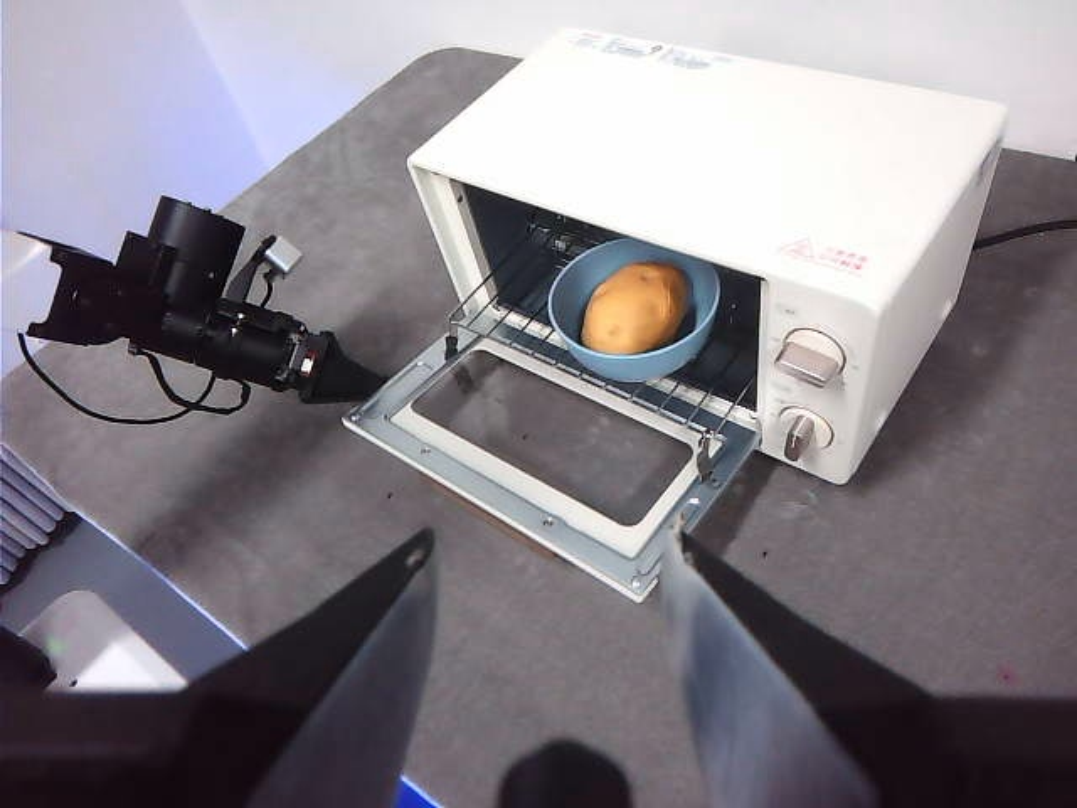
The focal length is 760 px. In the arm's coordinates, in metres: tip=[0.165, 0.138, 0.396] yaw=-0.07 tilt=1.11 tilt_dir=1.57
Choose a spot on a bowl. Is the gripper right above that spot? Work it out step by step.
Bowl: pixel (576, 302)
Going straight down, the gripper lands: below the picture
Gap right in the picture: about -0.014 m
Gap up in the picture: about 0.358 m
Picture right, in the arm's axes = (cos(yaw), sin(yaw)) = (cos(-0.07), sin(-0.07)) = (0.998, -0.070)
Picture up, in the arm's axes = (-sin(yaw), cos(yaw)) = (0.070, 0.998)
Move = gap right * picture right + gap up * picture up = -0.014 * (0.998, -0.070) + 0.358 * (0.070, 0.998) = (0.011, 0.358) m
Goal = tip + move = (0.165, 0.138) + (0.011, 0.358) = (0.176, 0.496) m
Length of the move = sqrt(0.011^2 + 0.358^2) = 0.358 m
Lined up (within 0.02 m)? 0.358 >= 0.02, so no
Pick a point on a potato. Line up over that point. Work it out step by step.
Potato: pixel (638, 307)
Going straight down, the gripper lands: below the picture
Gap right in the picture: about 0.030 m
Gap up in the picture: about 0.321 m
Picture right, in the arm's axes = (cos(yaw), sin(yaw)) = (cos(-0.07), sin(-0.07)) = (0.998, -0.070)
Picture up, in the arm's axes = (-sin(yaw), cos(yaw)) = (0.070, 0.998)
Move = gap right * picture right + gap up * picture up = 0.030 * (0.998, -0.070) + 0.321 * (0.070, 0.998) = (0.052, 0.318) m
Goal = tip + move = (0.165, 0.138) + (0.052, 0.318) = (0.217, 0.456) m
Length of the move = sqrt(0.052^2 + 0.318^2) = 0.322 m
Lined up before moving (within 0.02 m)? 0.322 >= 0.02, so no
